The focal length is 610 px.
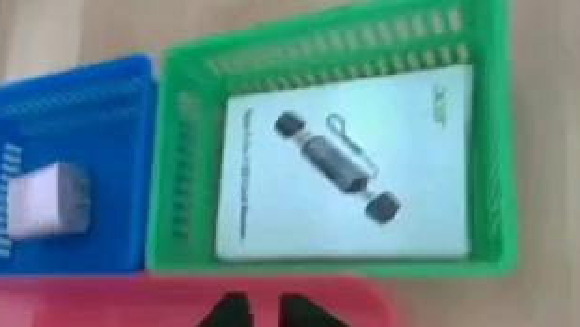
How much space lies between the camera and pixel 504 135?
0.224 m

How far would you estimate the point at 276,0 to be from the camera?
351 millimetres

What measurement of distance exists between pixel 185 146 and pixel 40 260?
13.8 cm

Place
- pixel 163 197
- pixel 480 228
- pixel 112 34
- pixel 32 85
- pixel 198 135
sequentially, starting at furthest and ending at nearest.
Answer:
pixel 112 34 → pixel 32 85 → pixel 198 135 → pixel 163 197 → pixel 480 228

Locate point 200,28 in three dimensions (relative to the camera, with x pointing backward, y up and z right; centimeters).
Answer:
(-36.7, 8.0, -5.5)

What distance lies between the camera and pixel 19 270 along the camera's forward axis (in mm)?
357

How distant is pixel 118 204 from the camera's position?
34.8 centimetres

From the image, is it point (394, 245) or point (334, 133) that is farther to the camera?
point (334, 133)

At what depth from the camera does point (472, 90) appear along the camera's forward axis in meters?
0.282

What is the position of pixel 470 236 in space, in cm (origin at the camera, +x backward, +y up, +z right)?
(-25.8, -3.0, 7.2)

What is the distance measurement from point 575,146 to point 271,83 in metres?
0.138

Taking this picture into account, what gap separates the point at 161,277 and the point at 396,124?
0.125m

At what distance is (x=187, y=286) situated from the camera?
267 millimetres

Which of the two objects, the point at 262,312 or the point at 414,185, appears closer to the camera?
the point at 414,185

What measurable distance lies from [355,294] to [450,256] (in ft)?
0.162

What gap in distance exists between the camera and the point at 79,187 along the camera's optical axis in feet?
1.147

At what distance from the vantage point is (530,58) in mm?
290
